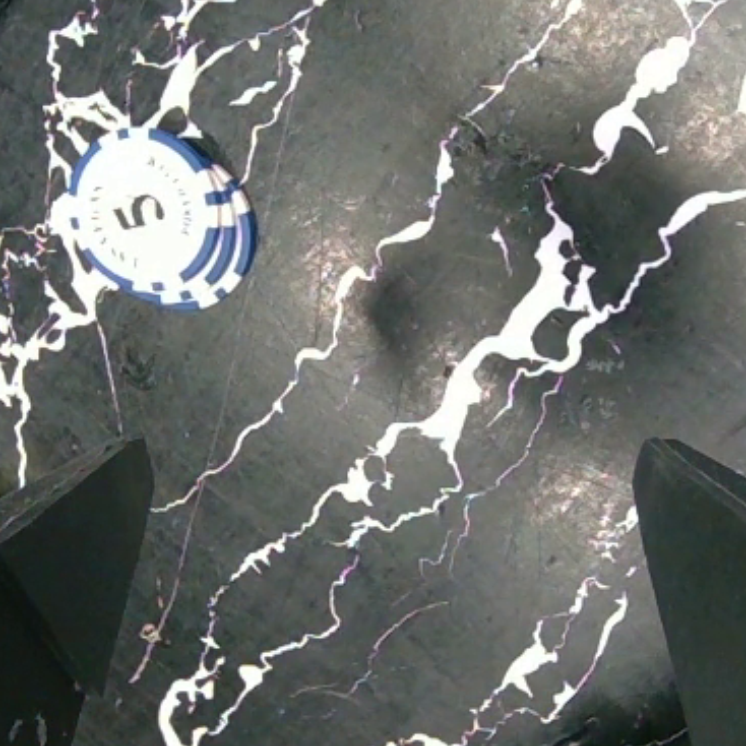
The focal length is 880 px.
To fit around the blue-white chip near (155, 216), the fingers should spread 4 cm.
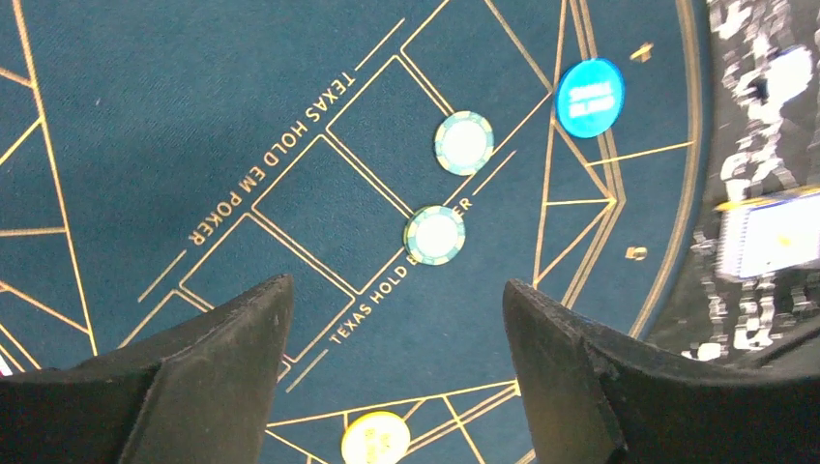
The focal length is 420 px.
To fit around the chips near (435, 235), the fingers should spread 4 cm.
